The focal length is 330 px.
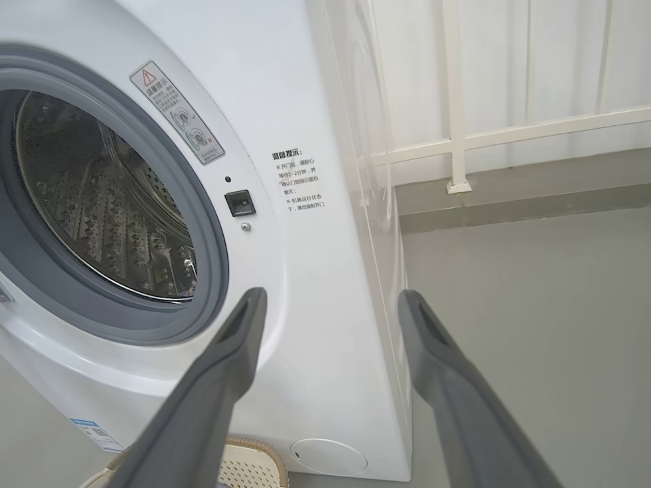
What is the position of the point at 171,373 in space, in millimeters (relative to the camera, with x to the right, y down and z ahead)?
(-205, 173, 437)

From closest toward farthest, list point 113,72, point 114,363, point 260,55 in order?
point 260,55 < point 113,72 < point 114,363

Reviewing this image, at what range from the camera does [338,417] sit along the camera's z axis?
0.386 m

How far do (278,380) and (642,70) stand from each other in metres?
1.143

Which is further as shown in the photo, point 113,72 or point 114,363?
point 114,363

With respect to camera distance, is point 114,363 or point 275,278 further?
point 114,363

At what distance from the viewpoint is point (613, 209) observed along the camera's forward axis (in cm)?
89.4

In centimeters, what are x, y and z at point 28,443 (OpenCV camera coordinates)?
(-66.4, 44.6, 69.9)

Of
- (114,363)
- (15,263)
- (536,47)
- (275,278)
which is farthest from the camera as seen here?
(536,47)

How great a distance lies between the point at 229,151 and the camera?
0.254 metres

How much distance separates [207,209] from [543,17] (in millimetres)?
990

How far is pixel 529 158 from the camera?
3.527ft

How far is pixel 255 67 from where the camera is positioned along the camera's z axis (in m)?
0.204

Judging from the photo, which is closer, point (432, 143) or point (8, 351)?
point (8, 351)

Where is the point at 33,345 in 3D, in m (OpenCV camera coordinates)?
(-0.402, 0.140, 0.439)

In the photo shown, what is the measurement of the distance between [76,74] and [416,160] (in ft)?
3.174

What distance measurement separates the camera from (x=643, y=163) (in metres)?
0.927

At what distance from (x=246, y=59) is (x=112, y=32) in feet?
0.347

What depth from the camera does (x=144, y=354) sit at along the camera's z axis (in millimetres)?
433

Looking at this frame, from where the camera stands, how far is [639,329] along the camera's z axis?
577mm

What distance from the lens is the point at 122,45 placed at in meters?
0.226

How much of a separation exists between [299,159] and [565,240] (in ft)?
2.902
